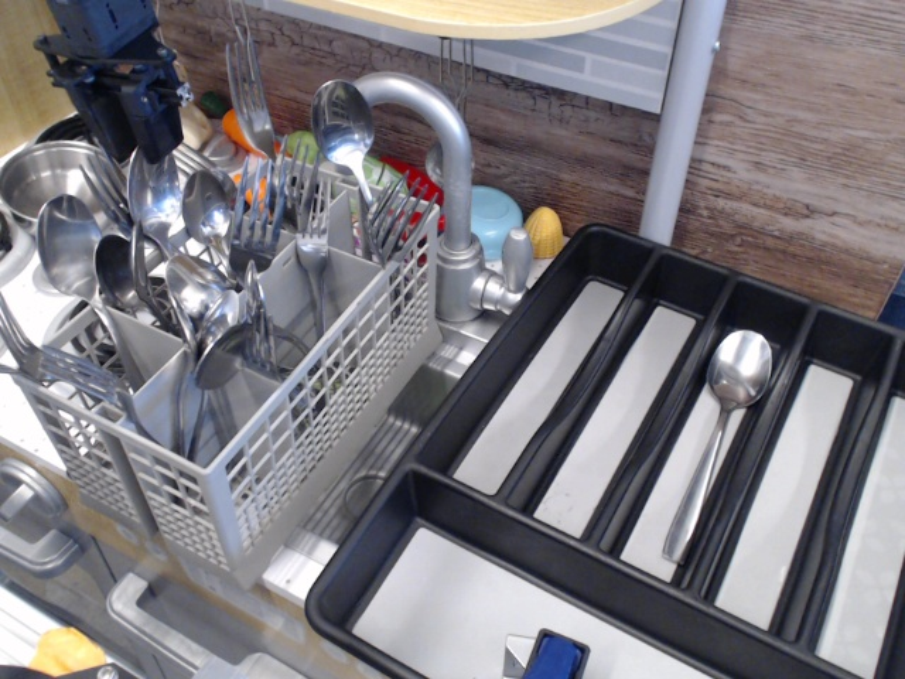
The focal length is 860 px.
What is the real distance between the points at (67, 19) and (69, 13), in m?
0.005
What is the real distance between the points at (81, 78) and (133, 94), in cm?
4.9
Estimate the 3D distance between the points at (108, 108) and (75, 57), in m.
0.04
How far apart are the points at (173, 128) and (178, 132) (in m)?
0.004
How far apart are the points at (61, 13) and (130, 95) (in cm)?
5.2
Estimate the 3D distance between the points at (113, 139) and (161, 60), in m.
0.09
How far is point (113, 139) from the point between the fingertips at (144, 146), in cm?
1.9
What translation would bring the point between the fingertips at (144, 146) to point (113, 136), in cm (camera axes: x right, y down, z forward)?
-1.8, -0.6, -0.2
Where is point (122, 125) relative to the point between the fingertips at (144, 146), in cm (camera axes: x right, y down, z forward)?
-1.4, -1.3, 0.2
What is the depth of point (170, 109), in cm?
50.1
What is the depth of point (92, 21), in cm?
45.1
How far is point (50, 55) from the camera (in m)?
0.50
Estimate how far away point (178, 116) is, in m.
0.50
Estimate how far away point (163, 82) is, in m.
0.48
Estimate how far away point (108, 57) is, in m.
0.47
